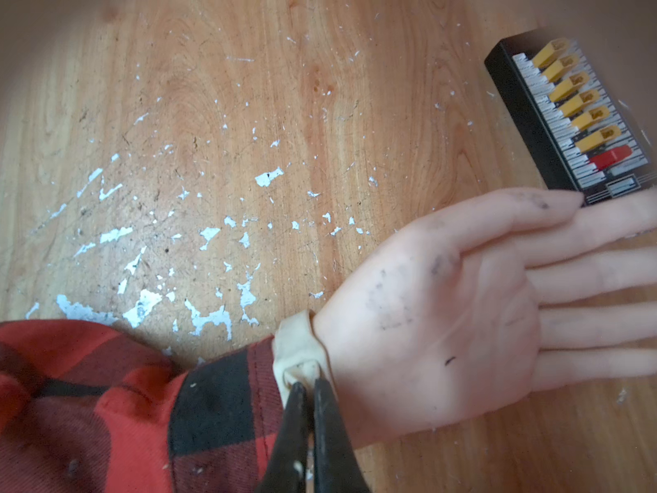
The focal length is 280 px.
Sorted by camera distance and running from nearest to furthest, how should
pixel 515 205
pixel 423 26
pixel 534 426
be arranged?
pixel 515 205 → pixel 534 426 → pixel 423 26

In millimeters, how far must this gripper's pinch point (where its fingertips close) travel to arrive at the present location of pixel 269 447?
32

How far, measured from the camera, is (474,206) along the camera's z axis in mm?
128

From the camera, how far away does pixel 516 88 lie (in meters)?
0.22

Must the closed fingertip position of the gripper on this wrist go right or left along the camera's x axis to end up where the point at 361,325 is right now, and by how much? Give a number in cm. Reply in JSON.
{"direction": "right", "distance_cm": 1.9}

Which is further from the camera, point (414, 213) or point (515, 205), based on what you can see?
point (414, 213)

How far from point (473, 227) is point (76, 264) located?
0.23m

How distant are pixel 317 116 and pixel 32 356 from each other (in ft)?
0.69

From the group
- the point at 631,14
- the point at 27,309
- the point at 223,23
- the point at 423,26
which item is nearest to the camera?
the point at 27,309

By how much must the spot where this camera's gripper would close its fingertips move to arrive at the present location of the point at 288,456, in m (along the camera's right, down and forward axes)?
(-0.004, -0.003, -0.031)

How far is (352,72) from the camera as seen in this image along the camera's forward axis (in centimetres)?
21.7

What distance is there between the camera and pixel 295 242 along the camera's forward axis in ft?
0.61

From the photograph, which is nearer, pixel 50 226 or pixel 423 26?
pixel 50 226

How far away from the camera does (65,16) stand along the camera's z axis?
195 mm

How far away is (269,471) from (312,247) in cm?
13.3

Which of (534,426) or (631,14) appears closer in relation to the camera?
(534,426)

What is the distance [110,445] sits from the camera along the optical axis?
10.8 cm

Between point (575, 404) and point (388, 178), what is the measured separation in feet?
0.60

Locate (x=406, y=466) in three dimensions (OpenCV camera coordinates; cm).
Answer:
(4.6, 12.2, 17.0)

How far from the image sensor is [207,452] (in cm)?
10.7

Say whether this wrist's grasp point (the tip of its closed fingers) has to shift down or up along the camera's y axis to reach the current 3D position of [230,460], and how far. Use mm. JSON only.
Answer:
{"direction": "down", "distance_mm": 30}

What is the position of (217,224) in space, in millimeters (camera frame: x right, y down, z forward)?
(-76, -14, 181)

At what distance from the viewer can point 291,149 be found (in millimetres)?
198

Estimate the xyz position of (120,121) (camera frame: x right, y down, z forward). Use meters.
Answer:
(-0.149, -0.083, 0.185)

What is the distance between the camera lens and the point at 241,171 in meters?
0.19

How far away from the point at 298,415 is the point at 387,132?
0.622 feet

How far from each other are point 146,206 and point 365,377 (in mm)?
168
